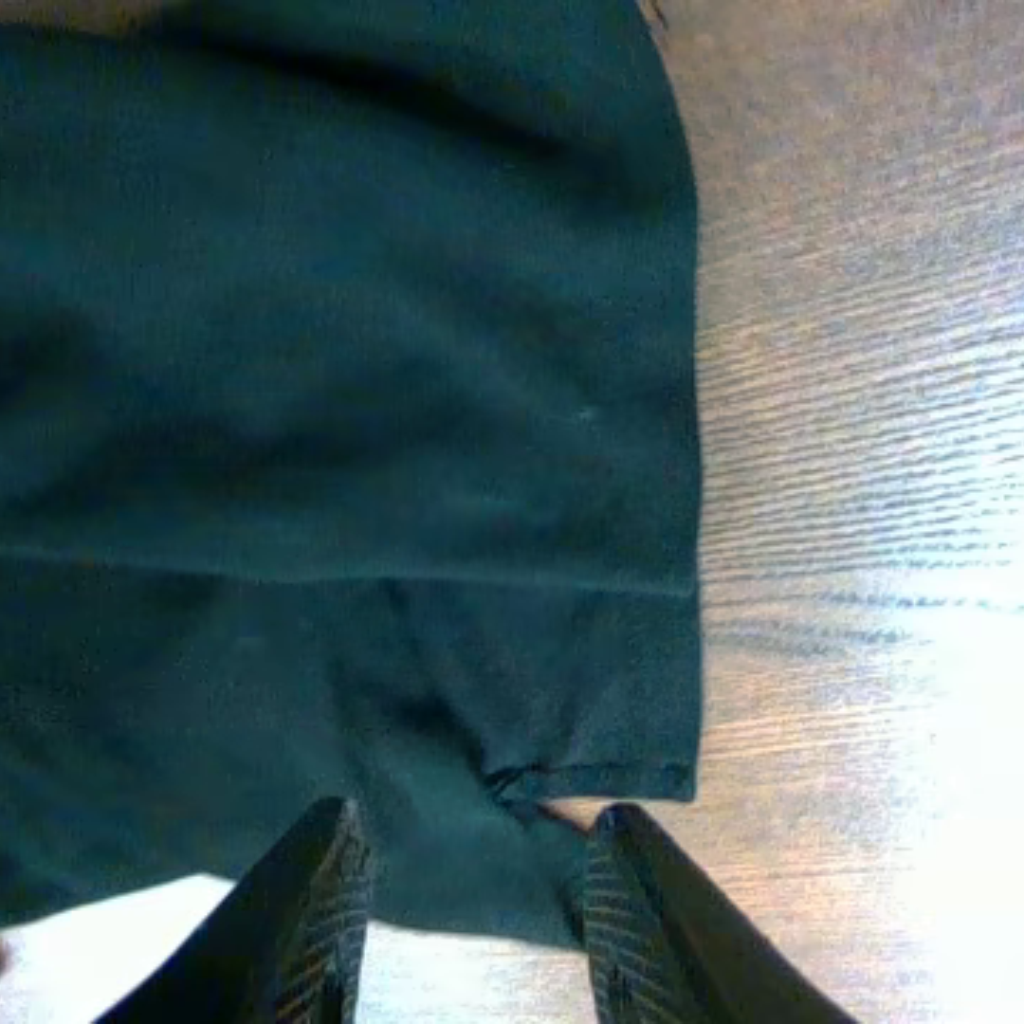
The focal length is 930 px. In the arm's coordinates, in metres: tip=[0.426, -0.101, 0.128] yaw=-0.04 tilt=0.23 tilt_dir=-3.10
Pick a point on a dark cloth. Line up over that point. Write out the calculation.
Dark cloth: pixel (135, 479)
Spot straight below the gripper: (605, 423)
Error right in the picture ≈ -0.118 m
Error up in the picture ≈ -0.023 m
Picture right, in the arm's axes = (cos(yaw), sin(yaw)) = (cos(-0.04), sin(-0.04)) = (0.999, -0.040)
Picture up, in the arm's axes = (-sin(yaw), cos(yaw)) = (0.040, 0.999)
Move = error right × picture right + error up × picture up = -0.118 × (0.999, -0.040) + (-0.023) × (0.040, 0.999) = (-0.119, -0.018) m
New position = tip + move = (0.426, -0.101) + (-0.119, -0.018) = (0.307, -0.119) m
Length of the move = √((-0.119)² + (-0.018)²) = 0.120 m
Already lined up (within 0.02 m)? 0.120 ≥ 0.02, so no
